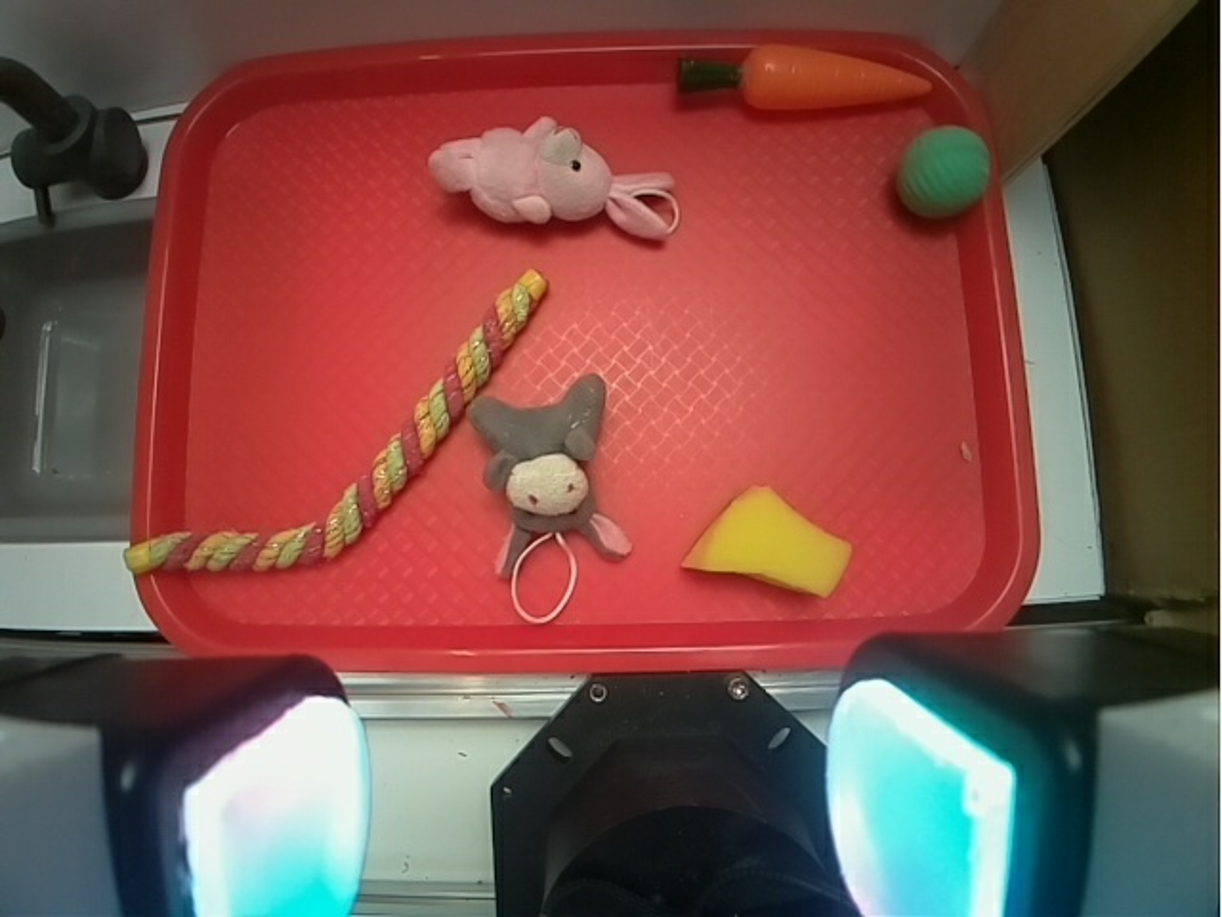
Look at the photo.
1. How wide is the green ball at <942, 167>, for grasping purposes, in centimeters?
Approximately 4.2 cm.
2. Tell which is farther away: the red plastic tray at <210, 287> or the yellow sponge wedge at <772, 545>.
The red plastic tray, I'd say.
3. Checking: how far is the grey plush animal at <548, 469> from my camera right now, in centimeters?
Depth: 26.9 cm.
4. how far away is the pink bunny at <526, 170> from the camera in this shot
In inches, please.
It's about 11.4 in away.
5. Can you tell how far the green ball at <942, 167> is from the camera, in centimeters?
Around 28.6 cm.
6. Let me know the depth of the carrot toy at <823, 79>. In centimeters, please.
Close to 30.1 cm.
